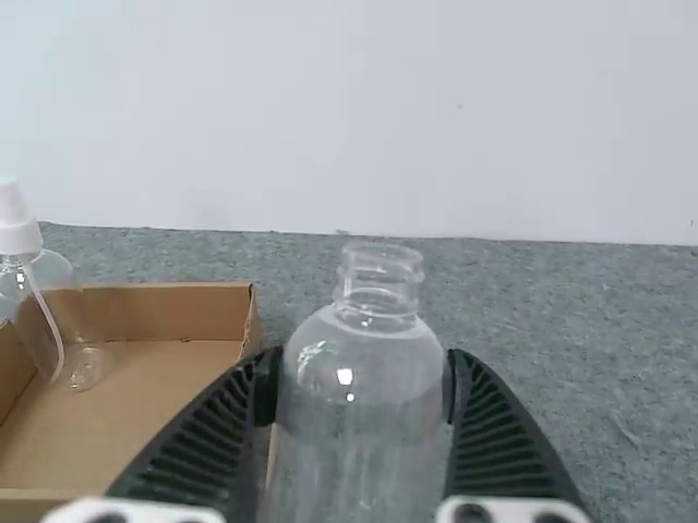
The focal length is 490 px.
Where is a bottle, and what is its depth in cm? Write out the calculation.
Pixel: (357, 457)
Opposite edges: (279, 378), (445, 395)
Span in pixels = sqrt((445 - 279)^2 + (395 - 378)^2) = 167 px
Actual span ≈ 4.1 cm
Distance = focal length * actual span / span in pixels = 490 * 4.1 / 167 = 12.0 cm
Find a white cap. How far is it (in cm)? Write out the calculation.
Pixel: (20, 234)
Opposite edges: (21, 192), (21, 253)
Span in pixels = 253 - 192 = 61 px
Actual span ≈ 3.3 cm
Distance = focal length * actual span / span in pixels = 490 * 3.3 / 61 = 26.5 cm
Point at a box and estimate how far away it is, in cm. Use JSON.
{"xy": [176, 335], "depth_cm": 36.3}
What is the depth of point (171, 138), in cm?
44.3
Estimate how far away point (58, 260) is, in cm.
29.3
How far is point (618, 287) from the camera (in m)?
0.429
